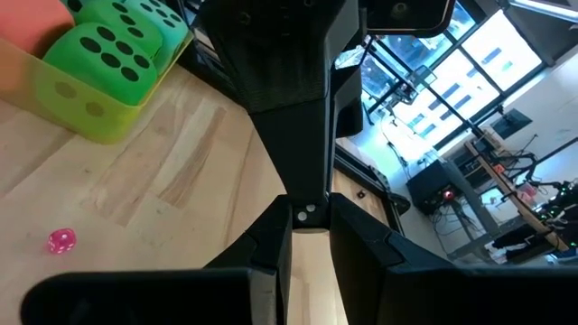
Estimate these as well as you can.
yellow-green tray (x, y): (96, 115)
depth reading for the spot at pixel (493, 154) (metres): 3.54
